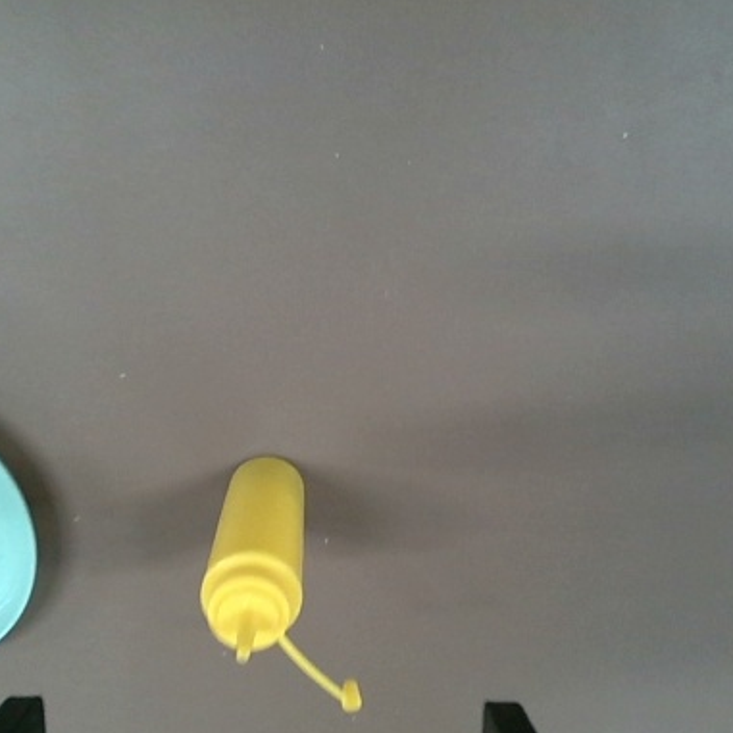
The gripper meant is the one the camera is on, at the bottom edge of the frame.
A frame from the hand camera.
(1) Please say if the bottle seen at (254, 555) is on the left or right of the tool.
Solution: left
(2) Estimate how much forward motion is left before the fingertips come level with the bottle seen at (254, 555). Give it in centimeters. Leave out the unit.
Solution: 18.2
